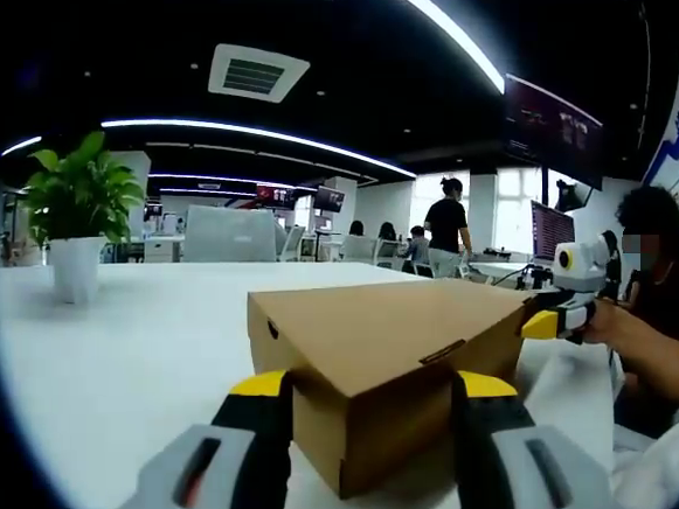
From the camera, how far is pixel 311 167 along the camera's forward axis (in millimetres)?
6042

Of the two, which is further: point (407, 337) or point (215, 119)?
point (215, 119)

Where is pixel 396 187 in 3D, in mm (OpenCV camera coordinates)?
(1449, -1752, 6075)

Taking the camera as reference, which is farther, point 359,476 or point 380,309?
point 380,309

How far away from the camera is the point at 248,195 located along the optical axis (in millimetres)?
6000

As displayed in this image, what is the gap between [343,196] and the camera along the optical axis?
4.10 m

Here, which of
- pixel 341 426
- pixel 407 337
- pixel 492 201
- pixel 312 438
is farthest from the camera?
pixel 492 201

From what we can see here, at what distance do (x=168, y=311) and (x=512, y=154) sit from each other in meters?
1.10

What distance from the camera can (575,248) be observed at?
206 mm

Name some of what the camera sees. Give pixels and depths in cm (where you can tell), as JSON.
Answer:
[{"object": "shoe box", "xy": [380, 341], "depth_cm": 12.5}, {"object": "white table", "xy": [129, 347]}]

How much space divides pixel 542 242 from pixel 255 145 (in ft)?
17.01

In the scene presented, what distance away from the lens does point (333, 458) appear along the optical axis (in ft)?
0.28

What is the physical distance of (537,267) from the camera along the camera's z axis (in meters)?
0.65

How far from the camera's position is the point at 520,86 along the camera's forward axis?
588 millimetres

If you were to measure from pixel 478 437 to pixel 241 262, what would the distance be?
1131mm

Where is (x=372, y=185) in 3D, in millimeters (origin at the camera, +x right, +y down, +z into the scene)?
(879, -1940, 6610)

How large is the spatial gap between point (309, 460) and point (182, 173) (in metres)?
6.87

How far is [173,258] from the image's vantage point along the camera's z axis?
8.622 ft
